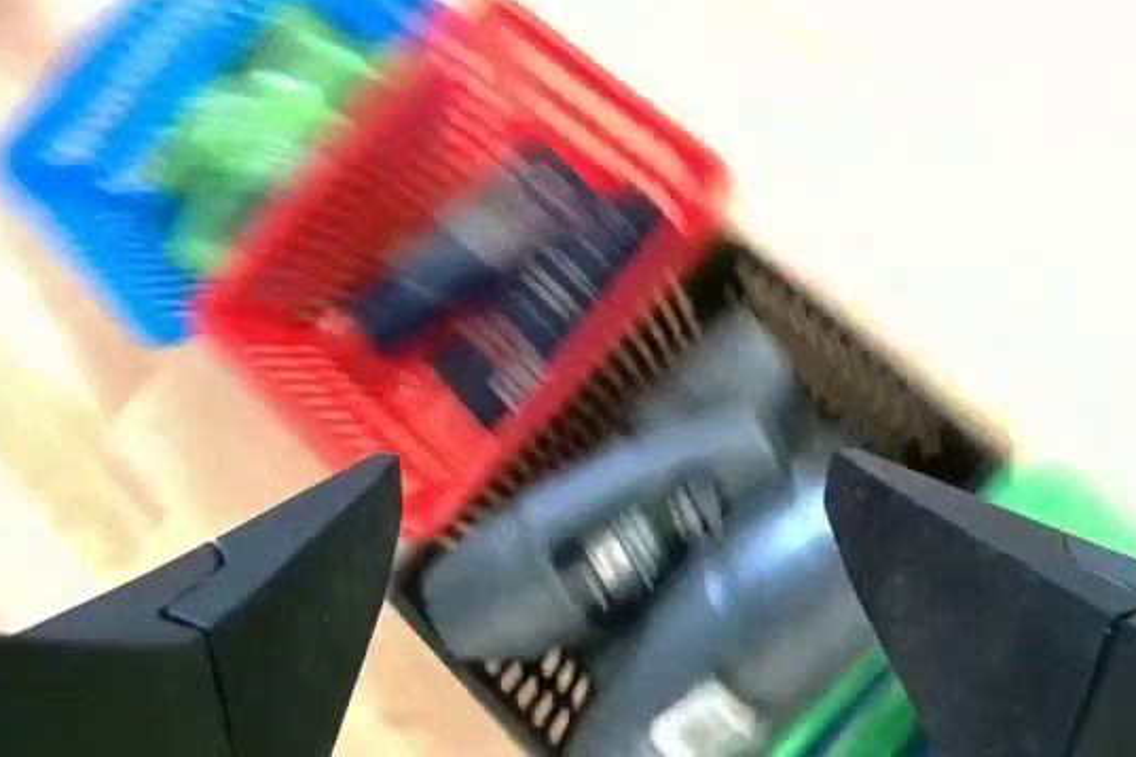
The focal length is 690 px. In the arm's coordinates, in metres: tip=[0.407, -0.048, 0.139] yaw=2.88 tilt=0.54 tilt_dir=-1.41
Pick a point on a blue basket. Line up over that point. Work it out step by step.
Blue basket: pixel (172, 39)
Where the gripper would land: (678, 483)
Error right in the picture ≈ -0.189 m
Error up in the picture ≈ 0.164 m
Picture right, in the arm's axes = (cos(yaw), sin(yaw)) = (cos(2.88), sin(2.88)) = (-0.966, 0.259)
Picture up, in the arm's axes = (-sin(yaw), cos(yaw)) = (-0.259, -0.966)
Move = error right × picture right + error up × picture up = -0.189 × (-0.966, 0.259) + 0.164 × (-0.259, -0.966) = (0.140, -0.207) m
Target = tip + move = (0.407, -0.048) + (0.140, -0.207) = (0.547, -0.255) m
Distance to move = √(0.140² + (-0.207)²) = 0.250 m
Lined up before moving (within 0.02 m)? 0.250 ≥ 0.02, so no
